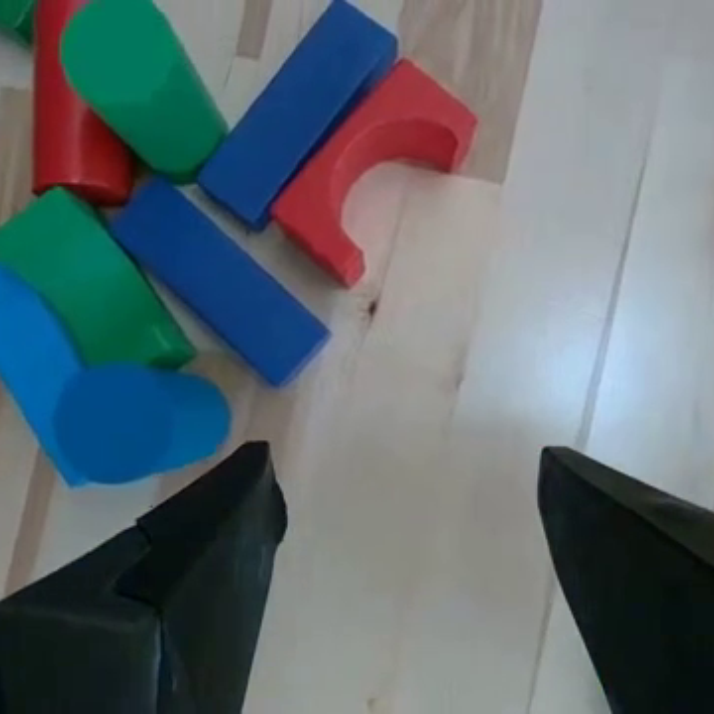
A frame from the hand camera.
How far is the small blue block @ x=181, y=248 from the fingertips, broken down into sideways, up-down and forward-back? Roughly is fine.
Should be 3in left, 1in up and 4in forward.
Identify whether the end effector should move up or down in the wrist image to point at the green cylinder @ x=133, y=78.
Up from the camera's view.
